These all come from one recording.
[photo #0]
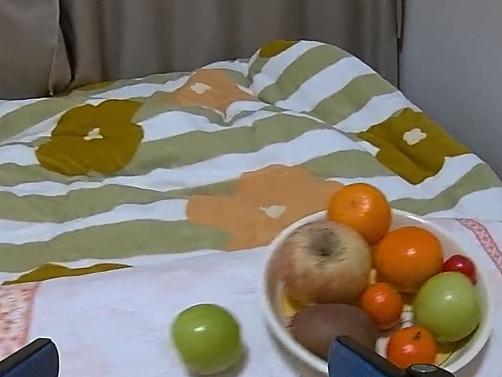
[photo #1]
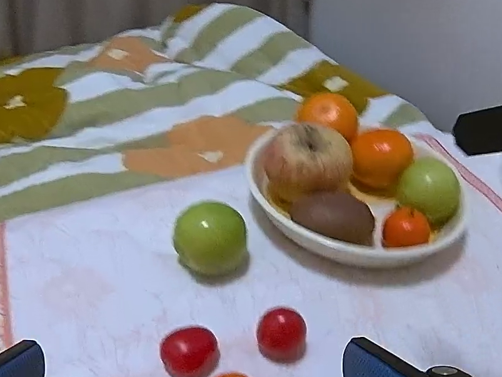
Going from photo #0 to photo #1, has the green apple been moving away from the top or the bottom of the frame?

the bottom

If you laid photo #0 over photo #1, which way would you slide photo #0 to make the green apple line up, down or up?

up

